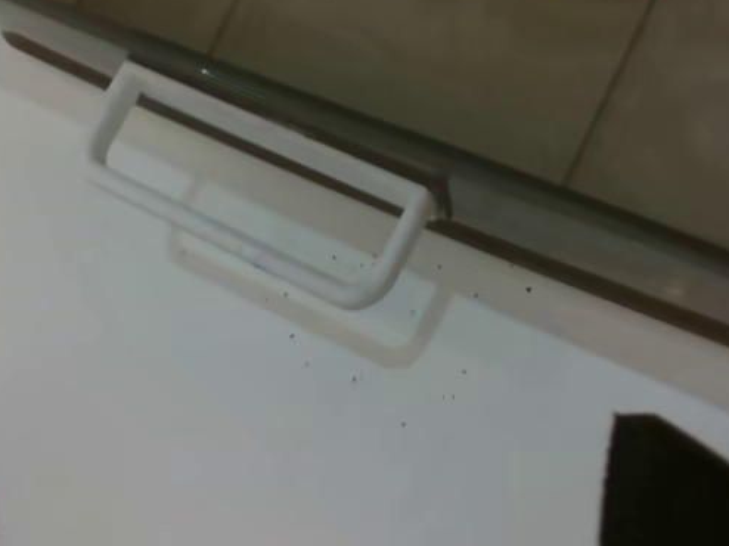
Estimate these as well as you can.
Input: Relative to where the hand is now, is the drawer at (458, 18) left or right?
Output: Hmm, right.
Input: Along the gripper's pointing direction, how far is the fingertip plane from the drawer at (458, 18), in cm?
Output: 21.3 centimetres along the approach axis.
